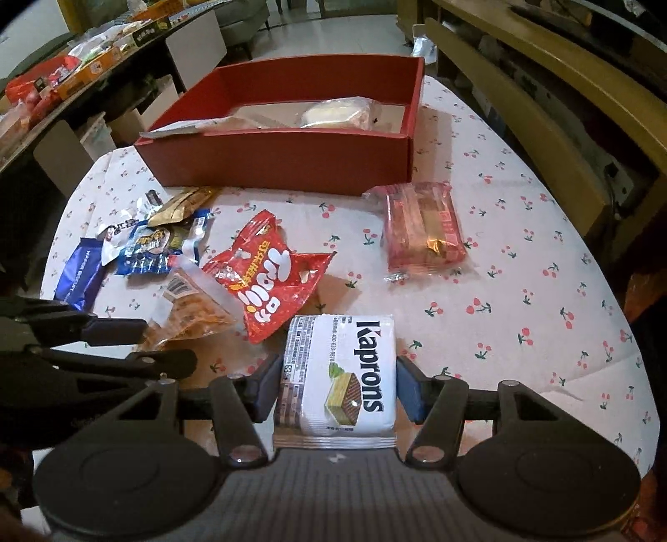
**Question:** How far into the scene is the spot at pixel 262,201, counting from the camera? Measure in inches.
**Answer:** 11.0 in

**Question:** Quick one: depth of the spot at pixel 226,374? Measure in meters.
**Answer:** 0.204 m

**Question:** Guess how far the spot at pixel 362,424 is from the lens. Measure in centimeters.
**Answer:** 12.1 cm

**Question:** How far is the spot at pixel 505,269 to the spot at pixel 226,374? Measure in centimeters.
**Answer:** 22.5 cm

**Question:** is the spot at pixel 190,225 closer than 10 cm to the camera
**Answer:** Nope

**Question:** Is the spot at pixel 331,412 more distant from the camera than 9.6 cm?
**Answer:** Yep

